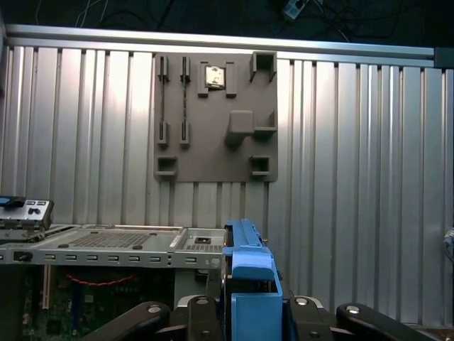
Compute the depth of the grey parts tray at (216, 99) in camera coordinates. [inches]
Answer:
18.5in
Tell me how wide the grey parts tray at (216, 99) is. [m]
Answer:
0.198m
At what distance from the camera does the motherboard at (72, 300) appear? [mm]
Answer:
437mm
